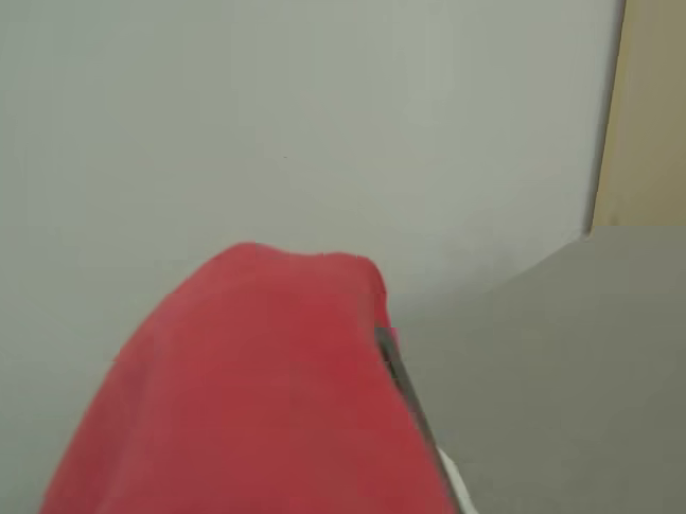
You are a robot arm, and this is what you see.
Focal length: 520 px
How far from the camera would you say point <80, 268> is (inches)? Around 19.5 in
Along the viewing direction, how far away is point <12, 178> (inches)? Around 17.5 in
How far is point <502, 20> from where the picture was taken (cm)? Around 74.7 cm
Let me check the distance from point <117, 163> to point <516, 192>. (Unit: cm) Around 64.2 cm
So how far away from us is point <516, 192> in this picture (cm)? Around 89.0 cm
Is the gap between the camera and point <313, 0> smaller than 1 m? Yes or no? Yes
